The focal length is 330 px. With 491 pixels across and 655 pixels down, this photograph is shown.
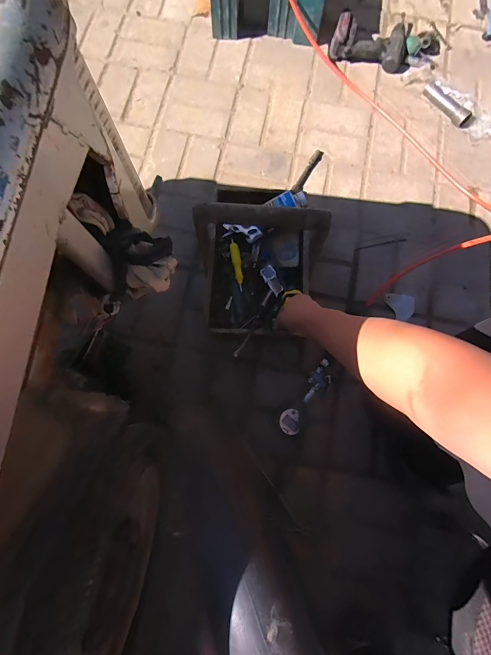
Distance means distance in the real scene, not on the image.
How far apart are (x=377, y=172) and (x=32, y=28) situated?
0.922 metres

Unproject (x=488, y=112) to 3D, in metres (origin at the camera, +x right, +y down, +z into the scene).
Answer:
(0.678, -0.601, 0.930)

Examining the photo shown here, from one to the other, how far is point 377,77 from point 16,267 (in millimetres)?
1178

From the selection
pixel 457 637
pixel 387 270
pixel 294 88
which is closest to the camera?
pixel 457 637

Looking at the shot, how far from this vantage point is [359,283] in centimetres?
85.0

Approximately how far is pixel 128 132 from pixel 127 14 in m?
0.432

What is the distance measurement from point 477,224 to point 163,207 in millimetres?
827

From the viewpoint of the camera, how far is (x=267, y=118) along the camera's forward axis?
948mm

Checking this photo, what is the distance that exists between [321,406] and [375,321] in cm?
41.3

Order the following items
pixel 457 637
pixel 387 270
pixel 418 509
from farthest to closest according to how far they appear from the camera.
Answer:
pixel 387 270
pixel 418 509
pixel 457 637

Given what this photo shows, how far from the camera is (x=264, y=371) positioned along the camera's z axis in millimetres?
758

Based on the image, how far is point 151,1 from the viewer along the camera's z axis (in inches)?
40.46

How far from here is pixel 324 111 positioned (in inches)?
37.59

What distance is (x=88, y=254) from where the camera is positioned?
29.2 cm

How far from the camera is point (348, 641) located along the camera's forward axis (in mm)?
552

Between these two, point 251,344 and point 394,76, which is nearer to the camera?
point 251,344

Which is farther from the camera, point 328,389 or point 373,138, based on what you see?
point 373,138

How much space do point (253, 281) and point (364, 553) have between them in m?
0.628

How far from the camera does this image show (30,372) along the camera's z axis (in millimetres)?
402

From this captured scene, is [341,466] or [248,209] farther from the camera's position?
[341,466]

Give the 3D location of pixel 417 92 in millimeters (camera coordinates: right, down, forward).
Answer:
(505, -691, 979)

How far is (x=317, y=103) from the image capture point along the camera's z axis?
0.958m

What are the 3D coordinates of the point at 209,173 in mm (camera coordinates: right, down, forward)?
(-96, -417, 900)
